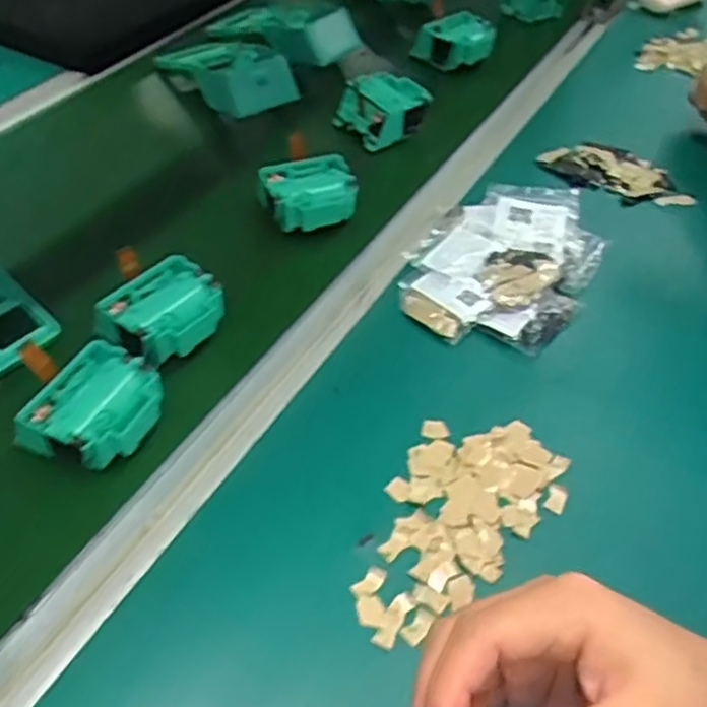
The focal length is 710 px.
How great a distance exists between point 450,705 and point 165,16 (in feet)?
3.341

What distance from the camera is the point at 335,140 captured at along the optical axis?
0.712 m

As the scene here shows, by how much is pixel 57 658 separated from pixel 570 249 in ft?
1.535

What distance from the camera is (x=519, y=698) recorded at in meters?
0.288

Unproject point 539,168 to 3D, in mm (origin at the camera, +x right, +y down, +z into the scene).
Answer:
(180, -179, 683)

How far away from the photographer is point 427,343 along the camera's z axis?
1.754 feet

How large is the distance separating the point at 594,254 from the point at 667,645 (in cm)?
39.9

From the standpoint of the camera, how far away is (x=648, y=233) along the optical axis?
64.0 cm

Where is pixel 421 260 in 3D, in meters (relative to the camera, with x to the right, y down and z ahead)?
(0.055, -0.075, 0.575)

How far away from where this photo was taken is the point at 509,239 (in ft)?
1.942

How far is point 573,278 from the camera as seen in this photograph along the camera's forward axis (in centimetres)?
57.3

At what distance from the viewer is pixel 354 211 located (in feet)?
2.010

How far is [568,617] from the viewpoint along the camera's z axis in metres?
0.253

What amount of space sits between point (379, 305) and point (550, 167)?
26.1 cm

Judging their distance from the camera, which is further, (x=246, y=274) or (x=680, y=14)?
(x=680, y=14)

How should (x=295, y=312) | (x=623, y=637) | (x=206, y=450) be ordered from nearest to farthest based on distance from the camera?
(x=623, y=637)
(x=206, y=450)
(x=295, y=312)

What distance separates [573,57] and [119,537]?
0.753 m

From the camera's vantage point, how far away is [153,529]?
413 mm

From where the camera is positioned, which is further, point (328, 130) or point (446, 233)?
point (328, 130)

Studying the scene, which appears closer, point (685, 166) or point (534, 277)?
point (534, 277)

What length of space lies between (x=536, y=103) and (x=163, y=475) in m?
0.658

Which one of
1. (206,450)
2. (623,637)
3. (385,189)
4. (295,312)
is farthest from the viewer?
(295,312)

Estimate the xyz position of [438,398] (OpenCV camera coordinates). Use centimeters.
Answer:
(6.3, 3.4, 53.0)
